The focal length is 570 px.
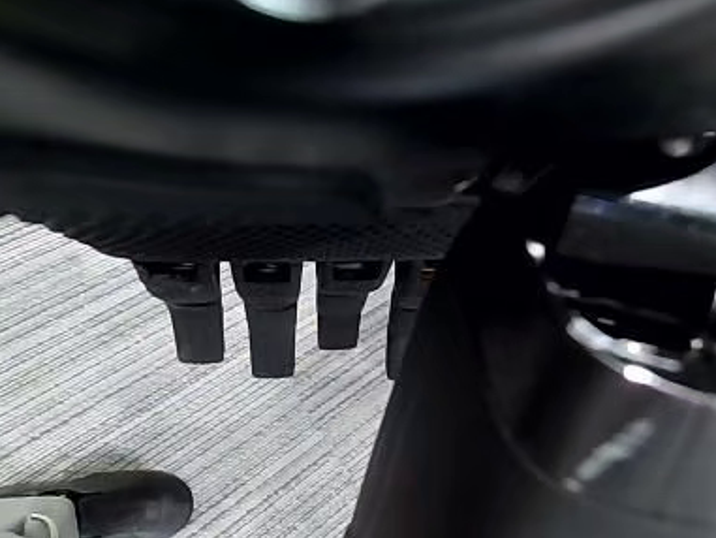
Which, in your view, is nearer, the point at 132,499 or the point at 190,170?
the point at 190,170

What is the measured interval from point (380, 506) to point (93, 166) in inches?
2.33

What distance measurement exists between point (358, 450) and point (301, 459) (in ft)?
0.245

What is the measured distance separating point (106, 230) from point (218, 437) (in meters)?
0.584

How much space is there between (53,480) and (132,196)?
1.928 ft

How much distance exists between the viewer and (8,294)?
559 mm

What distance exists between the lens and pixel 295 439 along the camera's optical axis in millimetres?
655

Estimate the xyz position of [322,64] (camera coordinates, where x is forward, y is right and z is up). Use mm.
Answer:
(51, -3, 18)

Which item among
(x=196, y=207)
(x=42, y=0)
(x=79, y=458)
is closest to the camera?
(x=42, y=0)

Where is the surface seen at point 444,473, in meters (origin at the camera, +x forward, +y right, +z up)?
(0.067, 0.010, -0.024)

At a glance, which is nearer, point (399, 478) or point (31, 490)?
point (399, 478)

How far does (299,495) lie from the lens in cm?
64.3

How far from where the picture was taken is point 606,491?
5.8 cm

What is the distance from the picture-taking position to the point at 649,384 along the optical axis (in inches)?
2.13

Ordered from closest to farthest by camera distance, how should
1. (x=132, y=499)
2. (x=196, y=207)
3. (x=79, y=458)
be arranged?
1. (x=196, y=207)
2. (x=132, y=499)
3. (x=79, y=458)

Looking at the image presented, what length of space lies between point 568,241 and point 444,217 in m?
0.021

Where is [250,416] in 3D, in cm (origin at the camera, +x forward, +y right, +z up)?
(63.8, -12.4, -17.1)

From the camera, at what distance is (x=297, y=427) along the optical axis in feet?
2.163

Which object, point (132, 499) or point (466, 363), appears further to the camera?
point (132, 499)

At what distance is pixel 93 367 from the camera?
577mm

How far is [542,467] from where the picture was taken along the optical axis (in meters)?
0.059

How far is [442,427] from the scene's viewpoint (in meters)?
0.066
